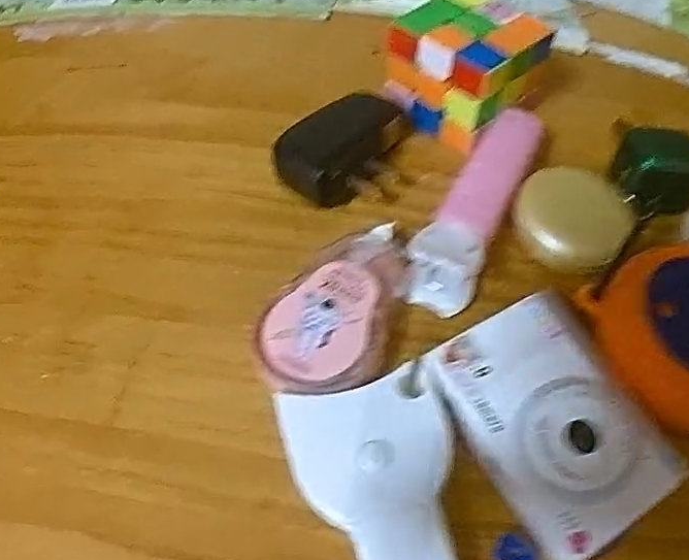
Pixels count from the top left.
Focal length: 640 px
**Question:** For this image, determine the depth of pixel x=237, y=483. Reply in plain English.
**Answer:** Estimated at 21.4 centimeters.

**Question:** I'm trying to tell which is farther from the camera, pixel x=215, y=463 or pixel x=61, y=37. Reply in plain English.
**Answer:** pixel x=61, y=37

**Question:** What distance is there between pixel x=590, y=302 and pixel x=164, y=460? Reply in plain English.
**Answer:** About 16.9 centimeters apart.

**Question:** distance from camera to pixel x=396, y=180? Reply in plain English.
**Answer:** It's about 28.2 centimeters away.

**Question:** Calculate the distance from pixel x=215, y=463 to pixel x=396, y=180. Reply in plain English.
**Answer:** 14.4 centimeters

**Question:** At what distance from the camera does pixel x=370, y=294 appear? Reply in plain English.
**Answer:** 23.3 centimeters.

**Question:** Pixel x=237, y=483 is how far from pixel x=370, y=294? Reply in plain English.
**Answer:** That's roughly 8.3 centimeters.

